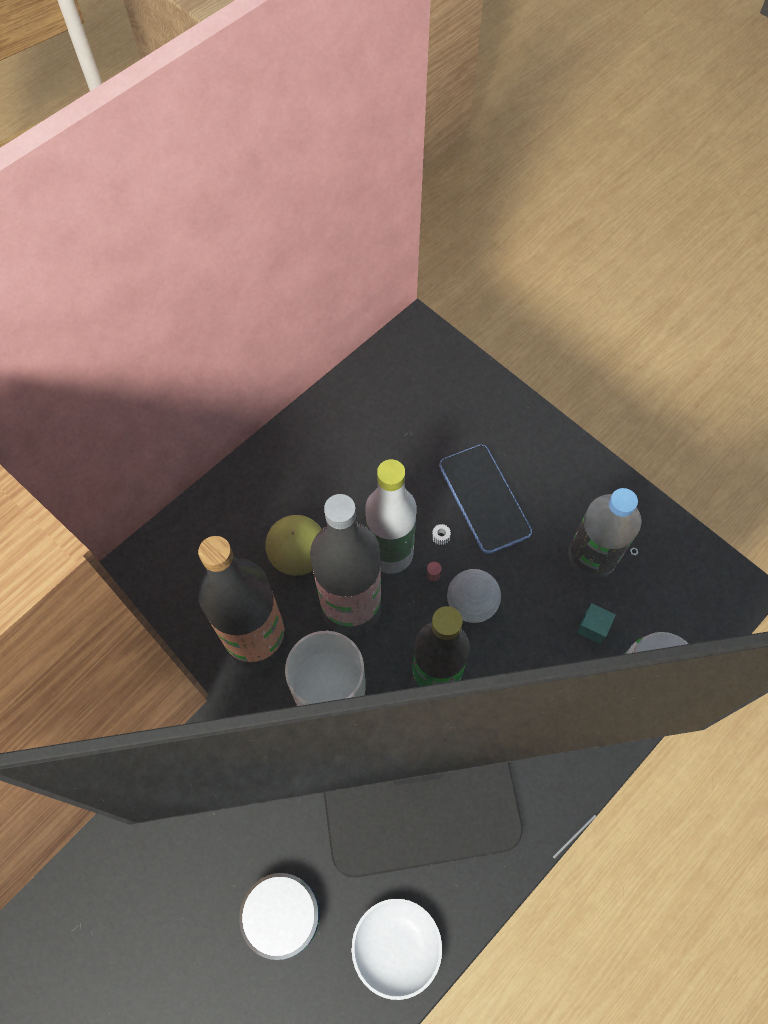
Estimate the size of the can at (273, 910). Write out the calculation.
True span ≈ 8.4 cm
Endpoints: (251, 888), (307, 944)
Span in the image = √((307 − 251)² + (944 − 888)²) = 79 px
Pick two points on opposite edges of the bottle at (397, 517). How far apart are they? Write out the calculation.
True span ≈ 5.7 cm
Endpoints: (366, 517), (415, 517)
Span in the image = 415 − 366 = 49 px
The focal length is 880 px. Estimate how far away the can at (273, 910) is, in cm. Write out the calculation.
Distance from the camera = focal length × true span / span in the image = 880 × 8.4 / 79 = 93.6 cm
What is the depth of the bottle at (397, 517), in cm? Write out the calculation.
Distance from the camera = focal length × true span / span in the image = 880 × 5.7 / 49 = 102.4 cm
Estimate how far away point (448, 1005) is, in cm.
148.8
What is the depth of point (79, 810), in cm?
96.7
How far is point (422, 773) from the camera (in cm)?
88.9
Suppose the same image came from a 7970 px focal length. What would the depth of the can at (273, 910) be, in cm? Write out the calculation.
Distance from the camera = focal length × true span / span in the image = 7970 × 8.4 / 79 = 847.4 cm
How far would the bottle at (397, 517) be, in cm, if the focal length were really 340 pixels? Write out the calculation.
Distance from the camera = focal length × true span / span in the image = 340 × 5.7 / 49 = 39.6 cm
